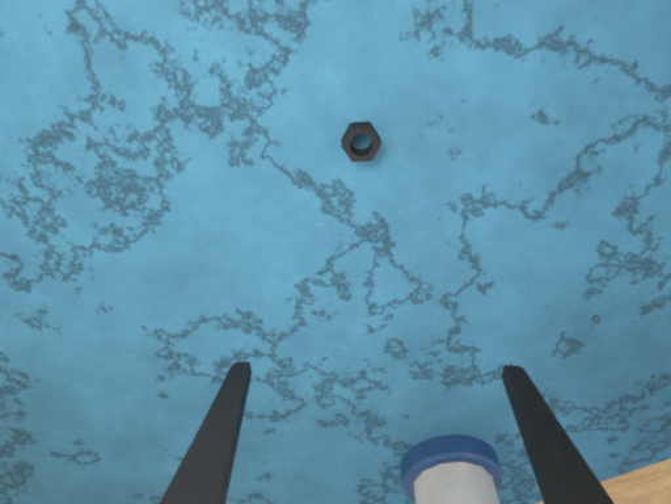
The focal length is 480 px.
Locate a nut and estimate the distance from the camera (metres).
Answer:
(363, 152), 0.270 metres

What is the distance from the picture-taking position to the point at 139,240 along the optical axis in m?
0.310

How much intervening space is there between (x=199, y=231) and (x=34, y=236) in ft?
0.351

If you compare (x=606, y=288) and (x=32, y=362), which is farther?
(x=32, y=362)

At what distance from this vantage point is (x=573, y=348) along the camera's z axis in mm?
363

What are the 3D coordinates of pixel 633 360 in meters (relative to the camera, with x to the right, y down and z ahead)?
(0.229, 0.083, 0.370)

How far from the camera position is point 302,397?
39.4cm

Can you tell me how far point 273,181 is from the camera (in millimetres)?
287

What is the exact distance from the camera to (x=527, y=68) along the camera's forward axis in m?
0.251

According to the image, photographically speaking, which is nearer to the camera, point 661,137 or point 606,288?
point 661,137

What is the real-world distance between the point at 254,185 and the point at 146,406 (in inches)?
9.05

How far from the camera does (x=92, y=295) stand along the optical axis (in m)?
0.335

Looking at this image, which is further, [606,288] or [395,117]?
[606,288]

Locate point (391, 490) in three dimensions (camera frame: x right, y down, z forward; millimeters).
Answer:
(54, 232, 469)

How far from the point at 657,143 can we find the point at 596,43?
0.073 meters

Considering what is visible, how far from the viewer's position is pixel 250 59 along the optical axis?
9.79 inches

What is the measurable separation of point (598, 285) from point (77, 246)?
349 mm

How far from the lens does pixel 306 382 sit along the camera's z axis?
38.4cm
